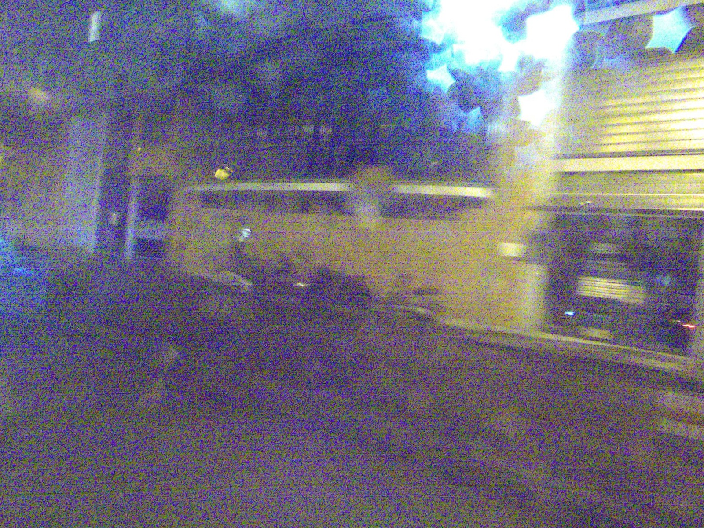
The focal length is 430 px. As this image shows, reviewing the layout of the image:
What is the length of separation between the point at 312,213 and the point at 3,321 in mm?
8254

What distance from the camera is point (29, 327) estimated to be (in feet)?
23.9

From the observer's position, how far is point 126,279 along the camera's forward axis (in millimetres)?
13893

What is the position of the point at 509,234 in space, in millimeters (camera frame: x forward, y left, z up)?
(10156, -3752, 671)

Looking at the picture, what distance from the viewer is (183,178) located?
18065mm

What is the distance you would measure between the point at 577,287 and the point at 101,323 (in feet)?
34.8

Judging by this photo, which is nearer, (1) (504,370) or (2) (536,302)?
(1) (504,370)

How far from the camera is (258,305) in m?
11.2

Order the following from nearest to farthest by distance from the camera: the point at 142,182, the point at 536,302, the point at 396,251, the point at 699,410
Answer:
the point at 699,410 → the point at 536,302 → the point at 396,251 → the point at 142,182

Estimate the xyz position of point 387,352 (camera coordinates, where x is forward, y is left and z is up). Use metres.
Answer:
(7.22, -0.60, -1.43)

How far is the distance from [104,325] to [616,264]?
9.82 meters

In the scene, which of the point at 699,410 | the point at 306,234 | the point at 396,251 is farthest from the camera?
the point at 306,234

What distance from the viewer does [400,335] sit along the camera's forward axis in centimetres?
885

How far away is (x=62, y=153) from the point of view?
82.3 feet

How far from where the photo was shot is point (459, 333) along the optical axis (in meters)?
9.74

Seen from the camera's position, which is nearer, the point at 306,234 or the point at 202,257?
the point at 306,234

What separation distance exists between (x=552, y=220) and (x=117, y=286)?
10892mm

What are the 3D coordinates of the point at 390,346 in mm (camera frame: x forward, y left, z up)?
(7657, -695, -1420)

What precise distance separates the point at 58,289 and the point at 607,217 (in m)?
11.7

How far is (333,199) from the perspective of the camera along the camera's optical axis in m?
13.4

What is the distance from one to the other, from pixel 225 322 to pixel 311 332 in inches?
67.3

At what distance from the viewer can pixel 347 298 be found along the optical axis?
1187 centimetres

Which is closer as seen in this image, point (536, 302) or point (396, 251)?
point (536, 302)
